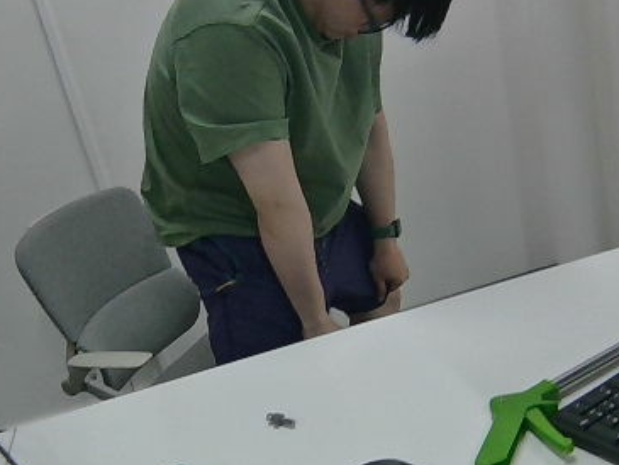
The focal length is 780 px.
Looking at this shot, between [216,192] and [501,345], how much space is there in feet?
1.880

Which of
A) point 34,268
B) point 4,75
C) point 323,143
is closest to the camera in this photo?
point 323,143

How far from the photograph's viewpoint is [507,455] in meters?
0.809

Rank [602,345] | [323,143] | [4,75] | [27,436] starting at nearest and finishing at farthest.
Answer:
[602,345] < [27,436] < [323,143] < [4,75]

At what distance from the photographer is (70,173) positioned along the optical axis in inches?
87.19

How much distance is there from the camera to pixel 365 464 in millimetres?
869

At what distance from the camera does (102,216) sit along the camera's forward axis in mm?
1782

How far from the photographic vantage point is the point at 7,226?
7.257 feet

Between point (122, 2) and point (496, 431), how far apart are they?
1.677 metres

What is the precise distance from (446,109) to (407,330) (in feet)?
4.630

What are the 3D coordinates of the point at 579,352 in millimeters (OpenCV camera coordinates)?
(333, 149, 989)

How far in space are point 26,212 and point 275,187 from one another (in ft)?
3.928

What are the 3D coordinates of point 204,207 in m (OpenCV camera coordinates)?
(-0.187, -0.044, 1.390)

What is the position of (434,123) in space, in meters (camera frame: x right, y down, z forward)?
(0.375, -0.327, 2.428)

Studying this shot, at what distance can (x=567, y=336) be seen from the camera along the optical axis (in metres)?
1.029

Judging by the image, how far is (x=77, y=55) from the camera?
2.131 metres

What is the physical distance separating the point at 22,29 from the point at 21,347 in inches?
36.39

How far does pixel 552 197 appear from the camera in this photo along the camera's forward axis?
89.55 inches

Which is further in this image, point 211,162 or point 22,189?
point 22,189

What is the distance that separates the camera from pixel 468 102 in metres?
2.435

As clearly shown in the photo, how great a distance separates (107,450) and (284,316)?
0.520 m

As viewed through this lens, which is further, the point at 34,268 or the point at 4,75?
the point at 4,75

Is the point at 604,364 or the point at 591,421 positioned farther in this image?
the point at 604,364
